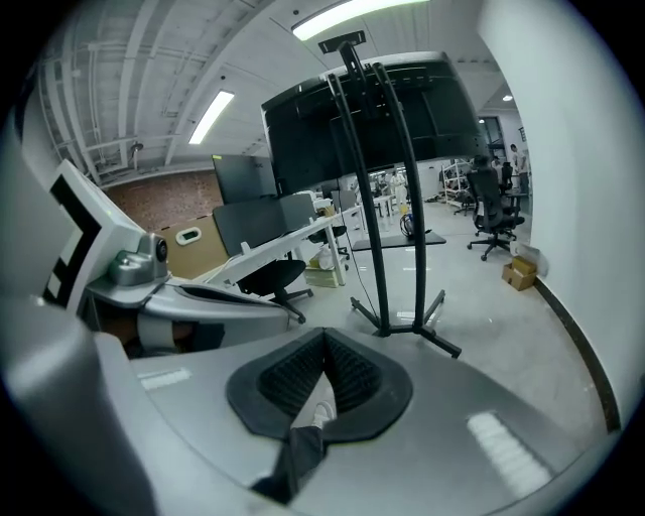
**Please estimate how far the stand located at (x=375, y=238) lies from the point at (x=415, y=175). In m, please.**
Roughly 0.311 meters in a straight line.

**So how far away from us is the point at (x=338, y=278) in this picture (m)?**
I'd say 1.592 meters.

**Camera-to-stand located at (x=375, y=238) range (m)?**
Somewhere near 0.648 meters.

**Please tell me the depth of the point at (x=321, y=131) as seen from the camera. In m, please.**
I'd say 0.634 meters.

**Hey, which is nearer the camera, the point at (x=442, y=286) or the point at (x=395, y=150)?**
The point at (x=395, y=150) is in front.

**Looking at this photo, would you say the point at (x=419, y=345) is nearer to the camera than the point at (x=466, y=262)?**
Yep

**is the point at (x=415, y=175) closer than 1 meter to the camera**
Yep

